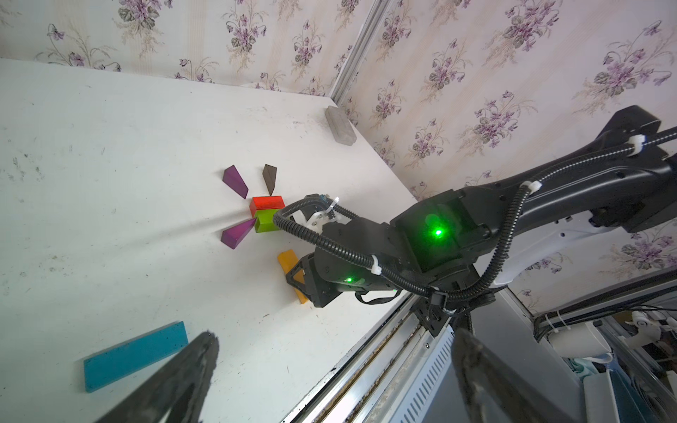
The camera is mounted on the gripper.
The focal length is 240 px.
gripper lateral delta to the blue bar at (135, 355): 9 inches to the left
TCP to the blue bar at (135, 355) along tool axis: 4 inches
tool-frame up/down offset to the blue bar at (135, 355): 7 inches down
